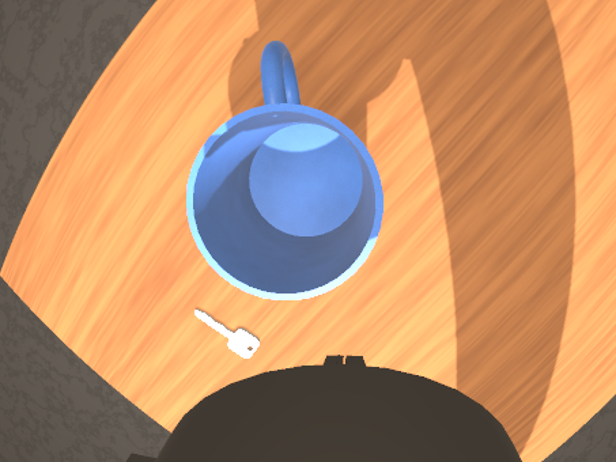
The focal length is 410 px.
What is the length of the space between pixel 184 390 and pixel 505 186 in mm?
291

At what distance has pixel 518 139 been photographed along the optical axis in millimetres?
244

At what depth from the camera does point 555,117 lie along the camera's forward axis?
23.8 centimetres

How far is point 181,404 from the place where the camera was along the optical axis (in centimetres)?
31.1

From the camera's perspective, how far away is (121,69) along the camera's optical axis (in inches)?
10.08

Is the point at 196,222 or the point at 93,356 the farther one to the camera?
the point at 93,356

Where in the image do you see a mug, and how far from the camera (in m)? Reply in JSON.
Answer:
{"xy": [284, 193], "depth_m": 0.262}

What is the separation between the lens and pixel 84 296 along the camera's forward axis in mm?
297

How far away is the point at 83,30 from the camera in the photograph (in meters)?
1.098

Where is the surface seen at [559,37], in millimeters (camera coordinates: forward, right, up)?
(225, 173, 138)

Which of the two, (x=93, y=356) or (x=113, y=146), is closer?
(x=113, y=146)

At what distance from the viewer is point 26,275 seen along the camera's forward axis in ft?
0.981

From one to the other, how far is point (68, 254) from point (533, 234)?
0.354m

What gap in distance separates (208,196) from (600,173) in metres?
0.267

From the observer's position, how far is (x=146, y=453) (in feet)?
4.726

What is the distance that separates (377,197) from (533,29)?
0.634ft

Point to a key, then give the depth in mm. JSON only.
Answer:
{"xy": [237, 337], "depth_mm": 288}

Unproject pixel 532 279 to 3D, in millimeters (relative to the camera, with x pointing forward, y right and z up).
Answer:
(264, 163, -35)
